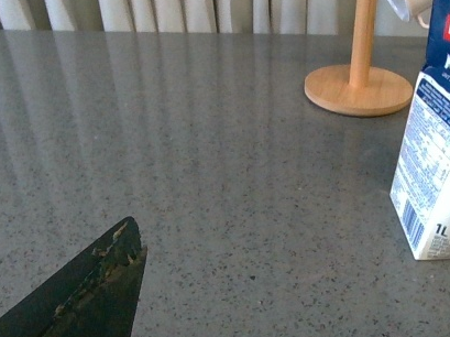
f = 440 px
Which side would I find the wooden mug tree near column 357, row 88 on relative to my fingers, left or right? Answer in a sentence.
For alignment with the wooden mug tree near column 357, row 88, the direction of travel is right.
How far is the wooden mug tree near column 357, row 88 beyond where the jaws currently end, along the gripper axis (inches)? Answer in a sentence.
Counting only the direction the gripper points, the wooden mug tree near column 357, row 88 is ahead of the jaw tips by 15.6 in.
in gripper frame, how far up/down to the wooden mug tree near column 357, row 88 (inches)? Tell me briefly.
The gripper should go 5.7 in down.
